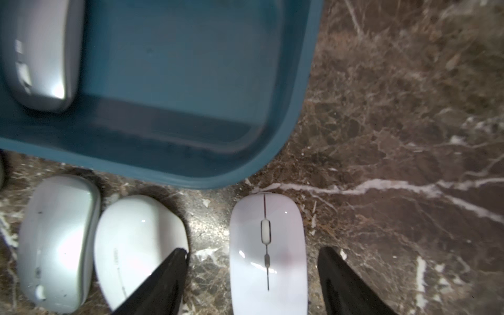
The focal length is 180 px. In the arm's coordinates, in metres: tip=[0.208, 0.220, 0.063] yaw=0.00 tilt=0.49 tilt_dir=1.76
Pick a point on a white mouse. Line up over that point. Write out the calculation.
White mouse: pixel (268, 271)
Where the gripper would land: (255, 232)
Gap right in the image ≈ 0.009 m
Gap up in the image ≈ -0.024 m
Image right, in the arm's axes = (cos(yaw), sin(yaw)) = (cos(0.00), sin(0.00)) = (1.000, 0.000)
Image up, in the arm's axes = (-sin(yaw), cos(yaw)) = (0.000, 1.000)
Move = gap right · image right + gap up · image up = 0.009 · (1.000, 0.000) + (-0.024) · (0.000, 1.000) = (0.009, -0.024) m
New position = tip + move = (0.208, 0.220) + (0.009, -0.024) = (0.217, 0.196) m
Length of the move = √(0.009² + (-0.024)²) = 0.026 m
Lined up before the move (within 0.02 m)? 0.026 ≥ 0.02, so no
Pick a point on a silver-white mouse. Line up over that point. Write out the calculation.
Silver-white mouse: pixel (62, 212)
Where the gripper would land: (255, 232)
Gap right in the image ≈ -0.158 m
Gap up in the image ≈ 0.009 m
Image right, in the arm's axes = (cos(yaw), sin(yaw)) = (cos(0.00), sin(0.00)) = (1.000, 0.000)
Image up, in the arm's axes = (-sin(yaw), cos(yaw)) = (0.000, 1.000)
Move = gap right · image right + gap up · image up = -0.158 · (1.000, 0.000) + 0.009 · (0.000, 1.000) = (-0.158, 0.009) m
New position = tip + move = (0.208, 0.220) + (-0.158, 0.009) = (0.050, 0.229) m
Length of the move = √((-0.158)² + 0.009²) = 0.158 m
Lined up before the move (within 0.02 m)? 0.158 ≥ 0.02, so no
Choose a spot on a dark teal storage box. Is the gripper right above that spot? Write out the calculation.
Dark teal storage box: pixel (182, 114)
Where the gripper would land: (255, 232)
Gap right in the image ≈ -0.064 m
Gap up in the image ≈ 0.085 m
Image right, in the arm's axes = (cos(yaw), sin(yaw)) = (cos(0.00), sin(0.00)) = (1.000, 0.000)
Image up, in the arm's axes = (-sin(yaw), cos(yaw)) = (0.000, 1.000)
Move = gap right · image right + gap up · image up = -0.064 · (1.000, 0.000) + 0.085 · (0.000, 1.000) = (-0.064, 0.085) m
New position = tip + move = (0.208, 0.220) + (-0.064, 0.085) = (0.144, 0.305) m
Length of the move = √((-0.064)² + 0.085²) = 0.106 m
Lined up (within 0.02 m)? 0.106 ≥ 0.02, so no
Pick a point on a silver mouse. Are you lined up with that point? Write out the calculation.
Silver mouse: pixel (42, 26)
Where the gripper would land: (255, 232)
Gap right in the image ≈ -0.160 m
Gap up in the image ≈ 0.141 m
Image right, in the arm's axes = (cos(yaw), sin(yaw)) = (cos(0.00), sin(0.00)) = (1.000, 0.000)
Image up, in the arm's axes = (-sin(yaw), cos(yaw)) = (0.000, 1.000)
Move = gap right · image right + gap up · image up = -0.160 · (1.000, 0.000) + 0.141 · (0.000, 1.000) = (-0.160, 0.141) m
New position = tip + move = (0.208, 0.220) + (-0.160, 0.141) = (0.048, 0.361) m
Length of the move = √((-0.160)² + 0.141²) = 0.213 m
Lined up (within 0.02 m)? 0.213 ≥ 0.02, so no
